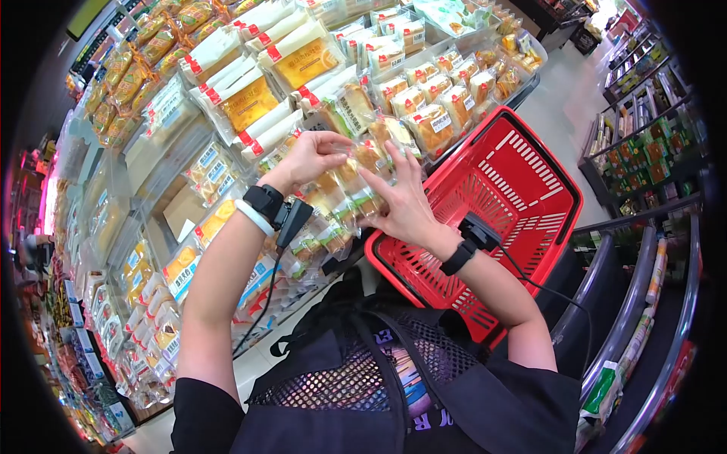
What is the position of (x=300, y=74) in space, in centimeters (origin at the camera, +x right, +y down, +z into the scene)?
(-11.6, -27.2, 35.6)

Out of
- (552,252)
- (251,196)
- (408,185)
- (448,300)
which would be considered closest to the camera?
(251,196)

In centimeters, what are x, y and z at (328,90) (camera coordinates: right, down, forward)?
(-6.4, -23.9, 37.2)

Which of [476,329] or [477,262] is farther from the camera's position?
[476,329]

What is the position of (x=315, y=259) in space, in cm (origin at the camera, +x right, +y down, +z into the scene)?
(-7.2, 5.6, 34.4)

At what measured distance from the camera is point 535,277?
37.4 centimetres

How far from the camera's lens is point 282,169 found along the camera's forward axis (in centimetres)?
28.0

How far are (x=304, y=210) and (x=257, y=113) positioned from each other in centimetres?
22.2

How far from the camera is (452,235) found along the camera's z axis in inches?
12.57

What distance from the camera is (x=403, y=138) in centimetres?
40.0

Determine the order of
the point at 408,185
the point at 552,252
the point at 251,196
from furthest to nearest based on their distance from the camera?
the point at 552,252, the point at 408,185, the point at 251,196

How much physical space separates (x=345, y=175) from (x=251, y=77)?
0.813 feet

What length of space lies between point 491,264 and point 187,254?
51.9cm

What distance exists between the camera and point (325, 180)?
362mm

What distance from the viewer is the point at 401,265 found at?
0.577 m

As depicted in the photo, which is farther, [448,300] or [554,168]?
[448,300]

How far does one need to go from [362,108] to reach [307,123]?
0.109 m

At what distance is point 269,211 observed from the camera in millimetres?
277

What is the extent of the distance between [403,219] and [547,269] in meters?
0.340

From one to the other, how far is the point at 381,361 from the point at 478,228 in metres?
0.230

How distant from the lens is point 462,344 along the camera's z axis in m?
0.314

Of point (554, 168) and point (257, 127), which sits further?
point (554, 168)

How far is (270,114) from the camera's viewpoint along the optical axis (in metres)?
0.364
